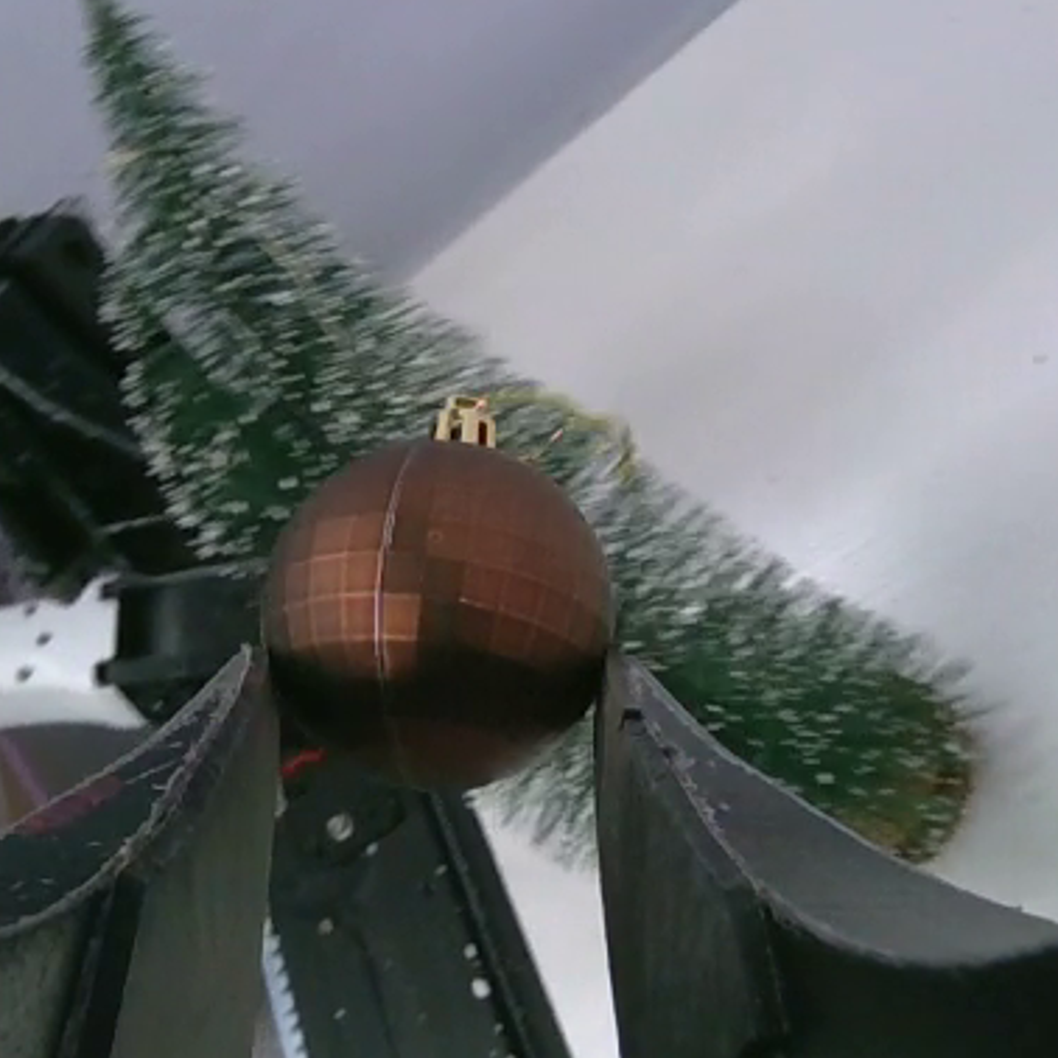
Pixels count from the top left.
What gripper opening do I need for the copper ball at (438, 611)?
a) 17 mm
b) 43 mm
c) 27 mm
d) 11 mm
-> b
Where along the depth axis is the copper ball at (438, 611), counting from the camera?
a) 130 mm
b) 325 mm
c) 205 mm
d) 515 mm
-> a
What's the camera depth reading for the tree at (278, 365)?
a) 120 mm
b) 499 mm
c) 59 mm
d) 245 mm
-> d
